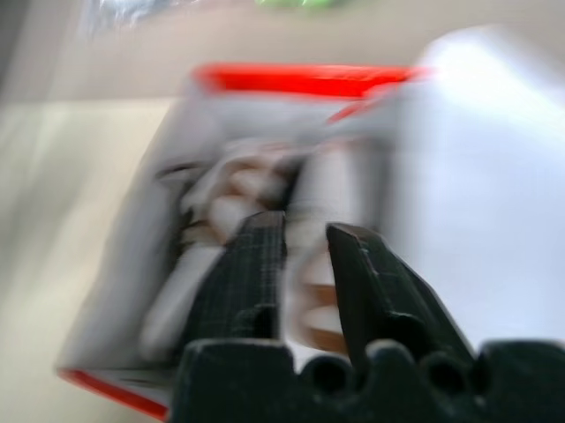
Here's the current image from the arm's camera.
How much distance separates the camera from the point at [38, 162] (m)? Approximately 0.36 meters.
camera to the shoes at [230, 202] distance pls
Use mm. Around 203 millimeters.
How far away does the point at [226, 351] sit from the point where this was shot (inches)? Approximately 2 inches.
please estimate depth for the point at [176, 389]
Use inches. 2 inches.
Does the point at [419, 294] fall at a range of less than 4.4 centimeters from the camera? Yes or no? no
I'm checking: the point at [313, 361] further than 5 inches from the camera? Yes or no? no
